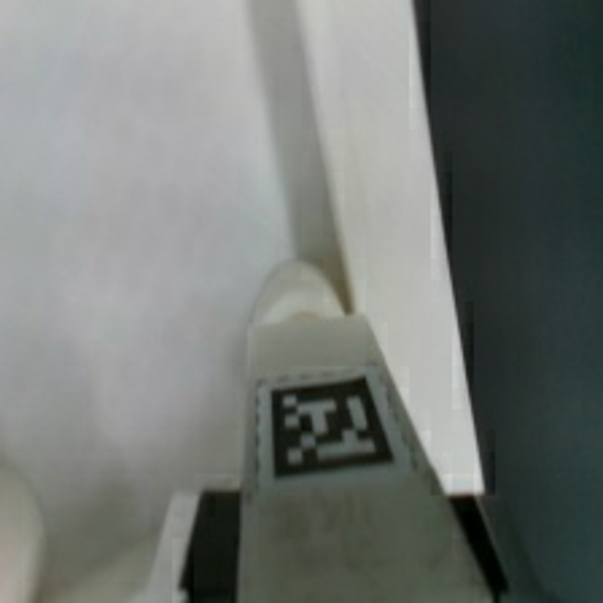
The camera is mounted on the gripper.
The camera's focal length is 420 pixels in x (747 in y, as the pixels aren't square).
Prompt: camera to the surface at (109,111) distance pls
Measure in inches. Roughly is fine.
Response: 5 in.

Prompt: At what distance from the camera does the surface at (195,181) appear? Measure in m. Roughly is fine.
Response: 0.14 m.

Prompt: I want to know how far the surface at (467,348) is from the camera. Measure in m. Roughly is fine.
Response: 0.16 m.

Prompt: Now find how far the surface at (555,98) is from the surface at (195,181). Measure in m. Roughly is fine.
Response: 0.12 m.

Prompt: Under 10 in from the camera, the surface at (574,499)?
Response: Yes.

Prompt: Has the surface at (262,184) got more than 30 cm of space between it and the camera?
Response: No.

